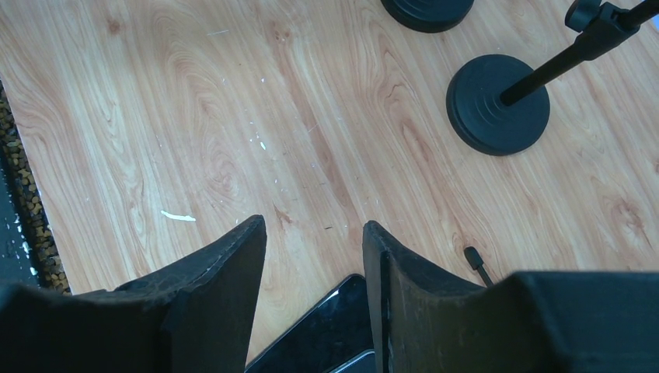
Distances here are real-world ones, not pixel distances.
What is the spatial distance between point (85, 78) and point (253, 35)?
0.175 metres

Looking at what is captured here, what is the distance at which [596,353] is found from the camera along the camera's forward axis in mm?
29

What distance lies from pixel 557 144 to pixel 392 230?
8.41 inches

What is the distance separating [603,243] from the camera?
357 millimetres

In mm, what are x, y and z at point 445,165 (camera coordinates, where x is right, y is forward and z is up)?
(127, 353, 21)

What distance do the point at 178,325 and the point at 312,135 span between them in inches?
11.50

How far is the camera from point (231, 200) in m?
0.328

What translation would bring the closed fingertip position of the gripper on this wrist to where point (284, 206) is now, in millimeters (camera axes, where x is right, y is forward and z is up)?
(-35, 182, -4)

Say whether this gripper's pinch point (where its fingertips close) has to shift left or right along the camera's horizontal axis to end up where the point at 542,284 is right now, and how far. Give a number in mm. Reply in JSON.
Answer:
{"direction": "right", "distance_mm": 28}

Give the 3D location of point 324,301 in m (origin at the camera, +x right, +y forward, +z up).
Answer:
(-0.002, 0.315, -0.110)

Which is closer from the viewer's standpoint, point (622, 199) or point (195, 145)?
point (195, 145)

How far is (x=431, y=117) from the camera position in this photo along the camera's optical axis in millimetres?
359

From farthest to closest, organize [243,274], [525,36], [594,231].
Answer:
[525,36] → [594,231] → [243,274]

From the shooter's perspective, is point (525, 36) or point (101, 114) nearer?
point (101, 114)

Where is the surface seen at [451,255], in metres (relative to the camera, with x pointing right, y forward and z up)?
(0.127, 0.340, -0.072)

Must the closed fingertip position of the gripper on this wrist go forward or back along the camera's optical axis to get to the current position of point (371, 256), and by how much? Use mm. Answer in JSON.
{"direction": "back", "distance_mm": 36}

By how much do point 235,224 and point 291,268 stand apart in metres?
0.068

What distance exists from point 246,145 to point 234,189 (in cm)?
4.6

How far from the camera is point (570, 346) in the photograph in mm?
30

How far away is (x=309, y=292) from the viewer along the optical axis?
0.322m

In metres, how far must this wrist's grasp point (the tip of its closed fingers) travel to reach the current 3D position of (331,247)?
0.186

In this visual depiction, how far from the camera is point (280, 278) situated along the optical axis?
0.321 m

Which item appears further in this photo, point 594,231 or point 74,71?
point 594,231

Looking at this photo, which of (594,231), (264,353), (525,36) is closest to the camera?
(264,353)

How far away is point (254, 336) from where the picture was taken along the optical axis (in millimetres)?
311

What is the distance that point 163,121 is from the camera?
13.09 inches

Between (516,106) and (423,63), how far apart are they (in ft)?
0.353
